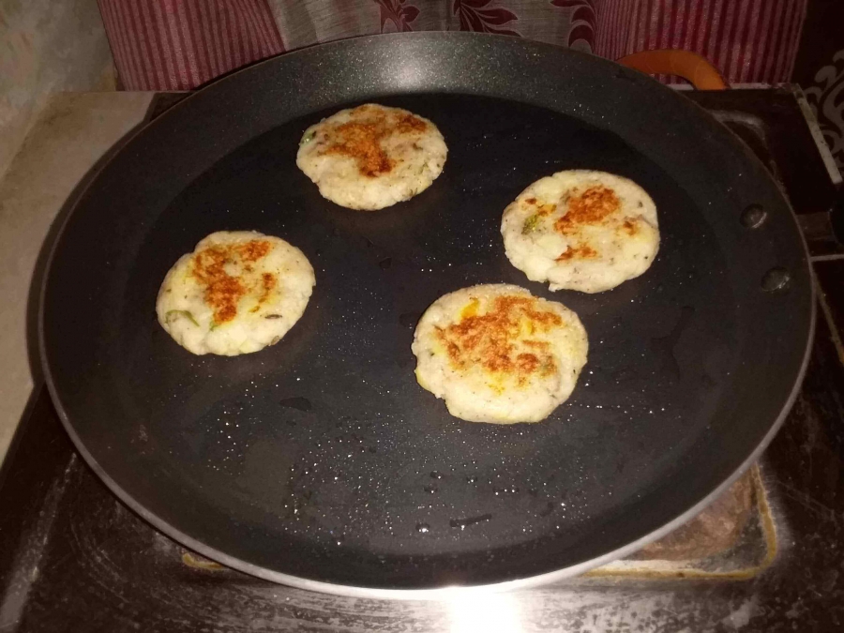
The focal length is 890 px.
The estimated distance from pixel [173, 143] to the frying pan @ [349, 365] is 5.1 in.
As the crow flies, the potato patty @ [500, 354] to pixel [26, 470] is 6.7 in.
Relative to the camera, the potato patty @ [500, 354] sits at a depth of 12.5 in.
The distance between the lens and the frying pan @ [349, 365] is 12.8 in.
The estimated distance from pixel [231, 407] to pixel [185, 141] is 5.0 in.
Out of pixel [26, 470] and pixel [185, 141], the one further from the camera is pixel [185, 141].
The scene depth at pixel [173, 143] is 14.7 in.
